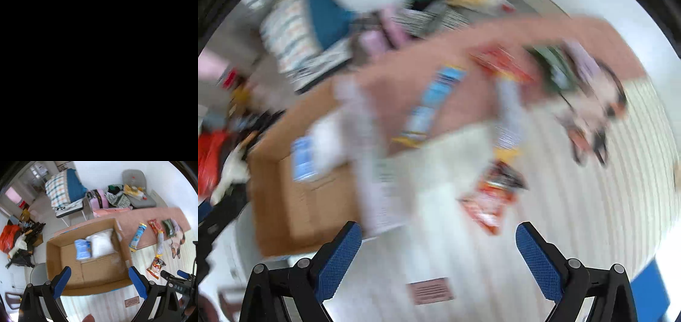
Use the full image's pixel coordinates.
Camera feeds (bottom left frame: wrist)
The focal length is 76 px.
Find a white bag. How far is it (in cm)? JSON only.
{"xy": [102, 244], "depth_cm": 30.5}
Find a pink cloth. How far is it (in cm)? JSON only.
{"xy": [142, 217], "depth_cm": 38.9}
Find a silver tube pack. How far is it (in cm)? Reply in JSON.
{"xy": [160, 245], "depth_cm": 29.3}
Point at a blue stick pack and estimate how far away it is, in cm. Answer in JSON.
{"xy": [138, 236], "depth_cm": 33.9}
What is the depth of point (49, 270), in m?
0.272
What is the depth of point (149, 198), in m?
0.758
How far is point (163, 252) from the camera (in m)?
0.308
